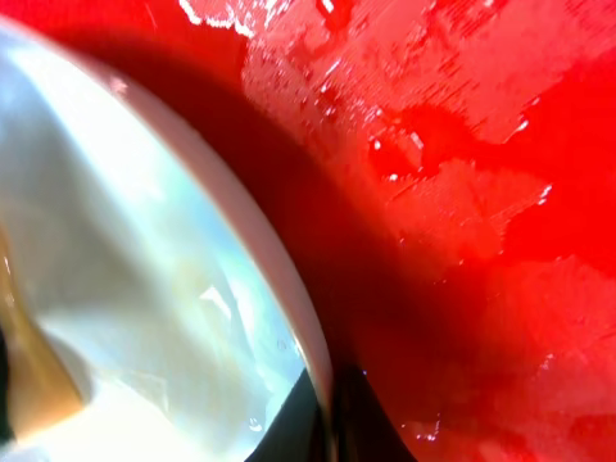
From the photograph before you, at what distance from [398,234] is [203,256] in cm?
4.6

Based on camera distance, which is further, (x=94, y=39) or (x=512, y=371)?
(x=94, y=39)

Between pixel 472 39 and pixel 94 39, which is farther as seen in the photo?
pixel 94 39

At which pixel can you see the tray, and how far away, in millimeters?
(542, 257), 66 millimeters

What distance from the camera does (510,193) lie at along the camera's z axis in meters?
0.066

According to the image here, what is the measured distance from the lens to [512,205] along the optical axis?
6.6 centimetres

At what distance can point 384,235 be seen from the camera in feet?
0.261

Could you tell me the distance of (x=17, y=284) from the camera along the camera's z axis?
145 millimetres

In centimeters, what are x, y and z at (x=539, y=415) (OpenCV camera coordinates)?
(4.4, 3.5, 7.5)

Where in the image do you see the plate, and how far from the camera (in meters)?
(118, 231), 0.110 meters

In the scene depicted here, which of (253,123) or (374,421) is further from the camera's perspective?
(253,123)

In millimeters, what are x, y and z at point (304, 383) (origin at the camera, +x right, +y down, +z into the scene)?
(0, 29, 80)

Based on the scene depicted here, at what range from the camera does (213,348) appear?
109 mm

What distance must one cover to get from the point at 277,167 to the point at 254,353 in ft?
0.150

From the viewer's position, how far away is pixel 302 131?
8.1 cm

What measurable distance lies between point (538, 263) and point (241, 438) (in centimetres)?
9.1

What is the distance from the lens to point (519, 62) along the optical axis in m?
0.060

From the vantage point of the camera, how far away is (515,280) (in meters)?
0.070

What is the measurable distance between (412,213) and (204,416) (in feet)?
0.289
